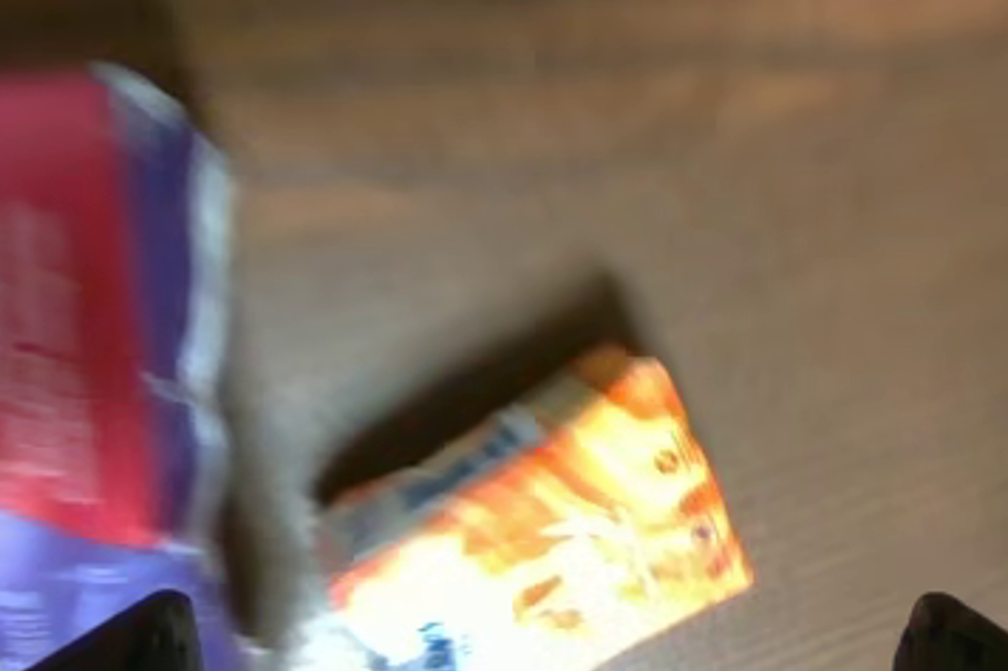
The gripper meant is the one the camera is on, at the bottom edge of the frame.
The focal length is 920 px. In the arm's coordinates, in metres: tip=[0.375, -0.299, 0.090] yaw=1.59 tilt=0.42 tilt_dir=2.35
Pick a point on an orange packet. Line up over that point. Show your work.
Orange packet: at (530, 550)
Where the gripper would land: (392, 412)
Gap right in the picture ≈ 0.020 m
Gap up in the picture ≈ -0.018 m
Picture right, in the arm's axes = (cos(yaw), sin(yaw)) = (cos(1.59), sin(1.59)) = (-0.019, 1.000)
Picture up, in the arm's axes = (-sin(yaw), cos(yaw)) = (-1.000, -0.019)
Move = gap right × picture right + gap up × picture up = 0.020 × (-0.019, 1.000) + (-0.018) × (-1.000, -0.019) = (0.018, 0.020) m
Target = tip + move = (0.375, -0.299) + (0.018, 0.020) = (0.393, -0.279) m
Length of the move = √(0.018² + 0.020²) = 0.027 m
Lined up before moving (within 0.02 m)? 0.027 ≥ 0.02, so no
